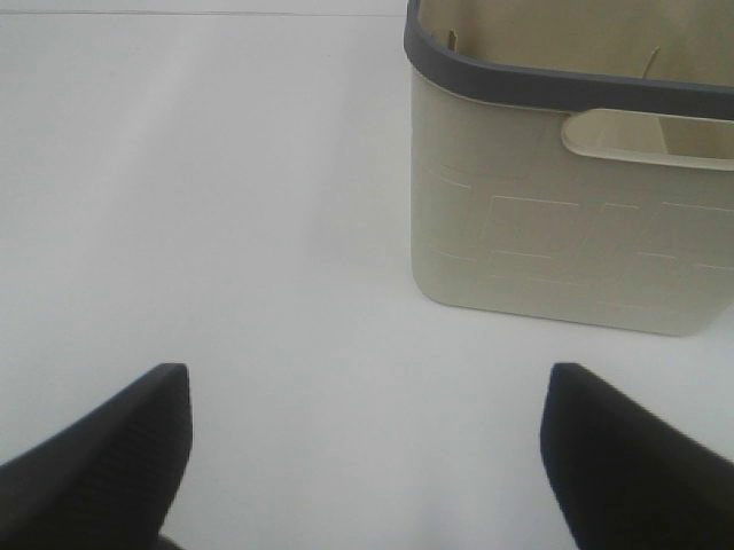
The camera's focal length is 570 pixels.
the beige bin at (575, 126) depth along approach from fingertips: 17.7 centimeters
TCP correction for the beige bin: right by 10.4 centimeters / up by 3.1 centimeters
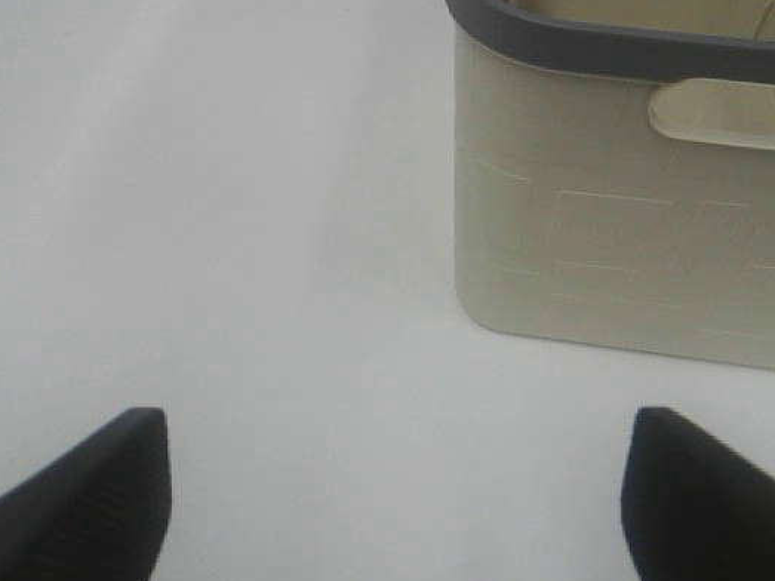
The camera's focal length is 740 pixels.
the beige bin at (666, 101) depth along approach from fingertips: 17.8 centimeters
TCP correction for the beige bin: right by 10.4 centimeters / up by 3.1 centimeters
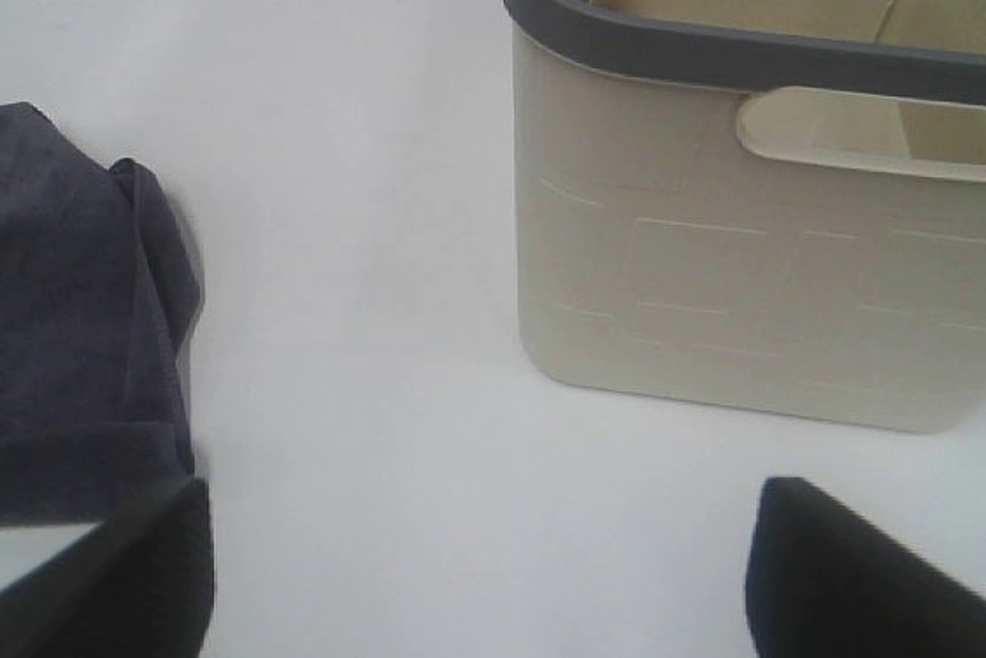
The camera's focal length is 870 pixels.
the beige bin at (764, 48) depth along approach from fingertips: 15.1 centimeters
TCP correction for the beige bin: right by 8.2 centimeters / up by 5.3 centimeters
